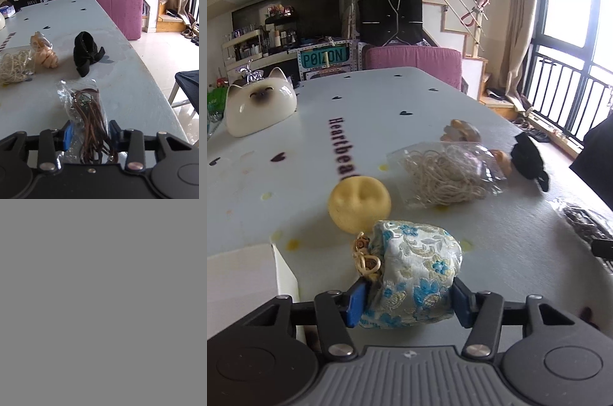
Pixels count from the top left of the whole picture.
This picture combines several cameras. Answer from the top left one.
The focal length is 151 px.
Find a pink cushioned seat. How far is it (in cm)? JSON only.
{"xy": [113, 7], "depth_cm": 154.7}
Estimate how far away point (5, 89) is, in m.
0.245
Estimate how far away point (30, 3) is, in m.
1.592
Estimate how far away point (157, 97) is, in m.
0.210
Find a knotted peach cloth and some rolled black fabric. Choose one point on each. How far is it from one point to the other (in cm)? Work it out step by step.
Knotted peach cloth: pixel (47, 57), depth ≈ 25.8 cm
Rolled black fabric: pixel (86, 51), depth ≈ 25.8 cm
Offset across the image ≈ 7.1 cm
Depth offset = 25.8 - 25.8 = 0.0 cm
Straight-line distance = sqrt(offset across the image^2 + depth offset^2) = sqrt(7.1^2 + 0.0^2) = 7.1 cm
